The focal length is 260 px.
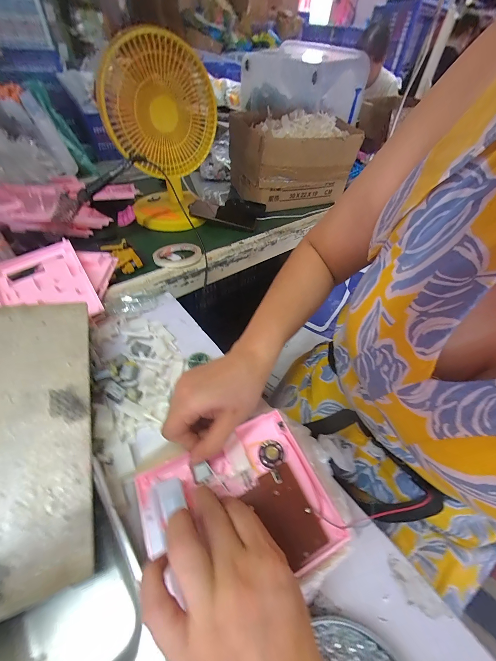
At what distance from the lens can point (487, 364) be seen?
7.64 inches

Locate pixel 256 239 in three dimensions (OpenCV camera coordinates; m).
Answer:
(0.020, -0.218, 0.618)

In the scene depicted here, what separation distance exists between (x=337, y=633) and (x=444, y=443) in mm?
176

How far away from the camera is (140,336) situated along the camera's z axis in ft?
1.320

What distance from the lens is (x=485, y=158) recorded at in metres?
0.166

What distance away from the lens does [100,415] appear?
313 millimetres

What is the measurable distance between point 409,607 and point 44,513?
1.094ft

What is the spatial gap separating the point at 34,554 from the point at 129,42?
26.57 inches

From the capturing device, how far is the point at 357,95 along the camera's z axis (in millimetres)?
1033

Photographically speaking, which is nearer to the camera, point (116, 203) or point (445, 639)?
point (445, 639)

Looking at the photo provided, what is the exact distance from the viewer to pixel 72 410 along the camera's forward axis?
27.4cm

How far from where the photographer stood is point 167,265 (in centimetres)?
52.1

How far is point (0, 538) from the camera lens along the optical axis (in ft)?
0.679

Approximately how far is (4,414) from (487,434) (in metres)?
0.410

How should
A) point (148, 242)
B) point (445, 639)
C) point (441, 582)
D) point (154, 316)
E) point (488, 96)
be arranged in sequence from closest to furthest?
point (488, 96), point (445, 639), point (441, 582), point (154, 316), point (148, 242)

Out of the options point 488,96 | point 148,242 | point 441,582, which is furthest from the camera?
point 148,242

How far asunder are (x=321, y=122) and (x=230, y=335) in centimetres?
73.3

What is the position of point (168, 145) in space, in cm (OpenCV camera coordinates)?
(-16.6, -38.6, 54.1)

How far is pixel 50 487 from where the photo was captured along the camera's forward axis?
0.765 ft

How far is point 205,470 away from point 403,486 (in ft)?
0.803

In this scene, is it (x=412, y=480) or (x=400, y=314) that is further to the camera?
(x=412, y=480)

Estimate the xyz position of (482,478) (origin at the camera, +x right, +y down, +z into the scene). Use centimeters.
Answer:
(16.5, 10.4, 18.3)

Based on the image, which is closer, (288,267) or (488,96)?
(488,96)
